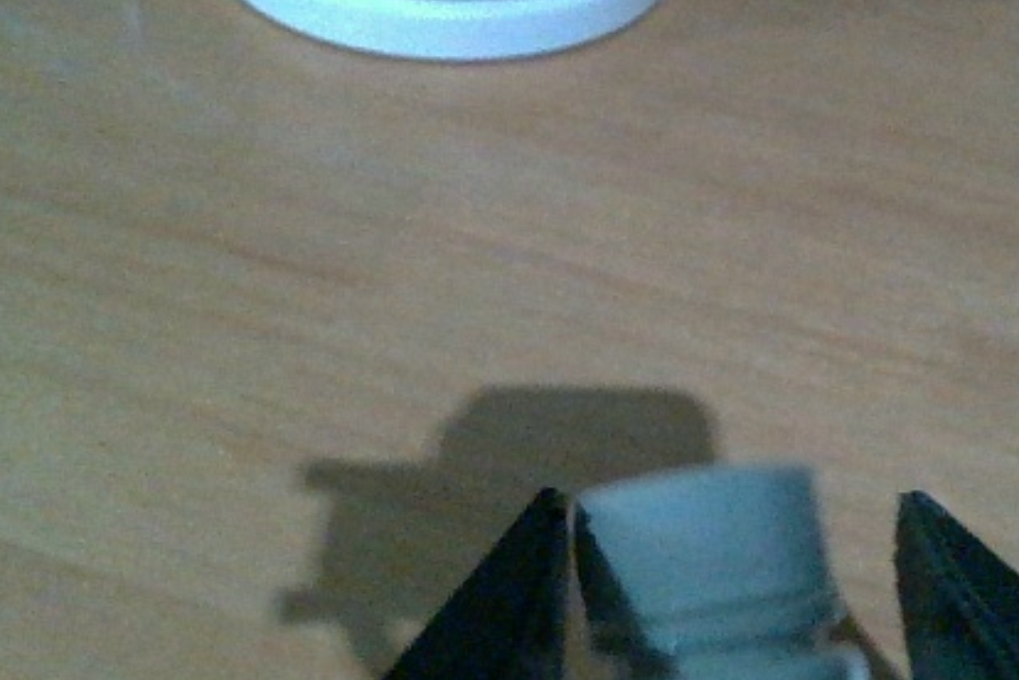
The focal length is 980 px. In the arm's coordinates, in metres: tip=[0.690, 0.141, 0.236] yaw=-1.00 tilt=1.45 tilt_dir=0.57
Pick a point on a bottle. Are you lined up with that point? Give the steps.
Bottle: at (712, 668)
Where the gripper would land if lowered vertically: (727, 527)
Offset right in the picture ≈ -0.003 m
Offset up in the picture ≈ -0.017 m
Picture right, in the arm's axes = (cos(yaw), sin(yaw)) = (cos(-1.00), sin(-1.00)) = (0.540, -0.841)
Picture up, in the arm's axes = (-sin(yaw), cos(yaw)) = (0.841, 0.540)
Move = offset right × picture right + offset up × picture up = -0.003 × (0.540, -0.841) + (-0.017) × (0.841, 0.540) = (-0.016, -0.007) m
Target = tip + move = (0.690, 0.141) + (-0.016, -0.007) = (0.674, 0.134) m
Distance to move = √((-0.016)² + (-0.007)²) = 0.017 m
Lined up (within 0.02 m)? 0.017 < 0.02, so yes
